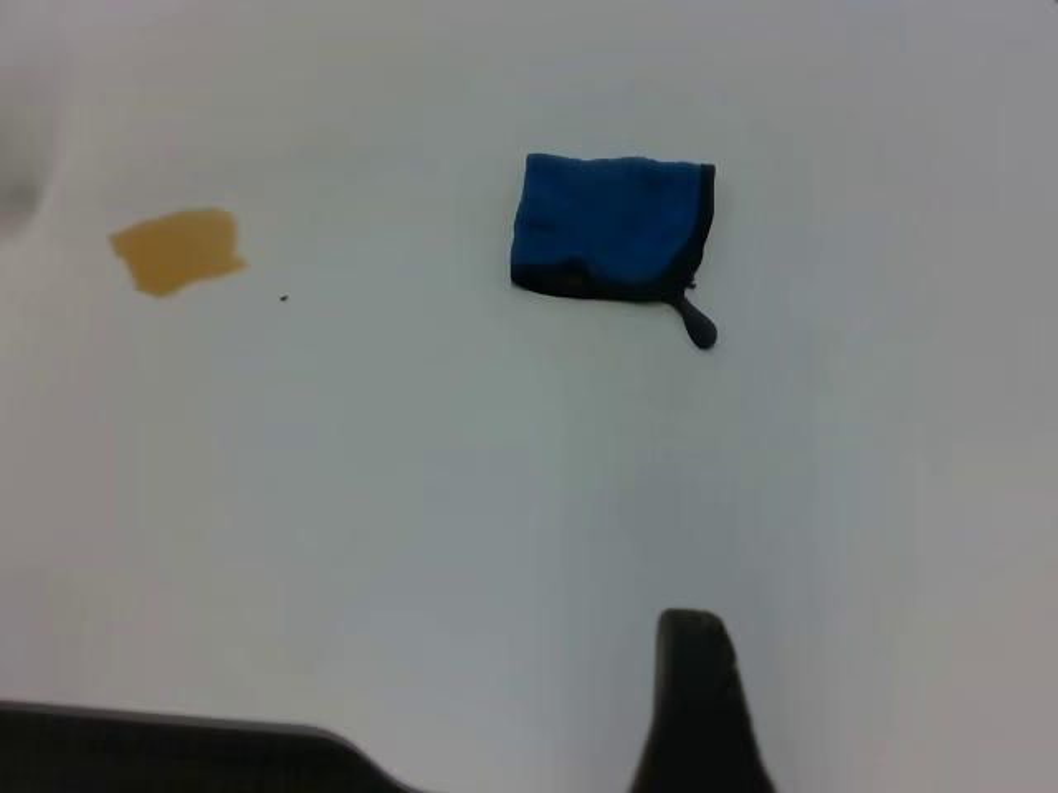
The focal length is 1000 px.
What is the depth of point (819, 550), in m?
0.508
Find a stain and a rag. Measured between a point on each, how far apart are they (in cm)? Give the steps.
Stain: at (177, 250), depth: about 61.5 cm
Rag: at (612, 223), depth: about 61.1 cm
Difference in the image plane: about 26.4 cm
Depth difference = 61.5 - 61.1 = 0.4 cm
Straight-line distance = sqrt(difference in the image plane^2 + depth difference^2) = sqrt(26.4^2 + 0.4^2) = 26.4 cm
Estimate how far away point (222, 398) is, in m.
0.558
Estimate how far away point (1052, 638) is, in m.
0.484
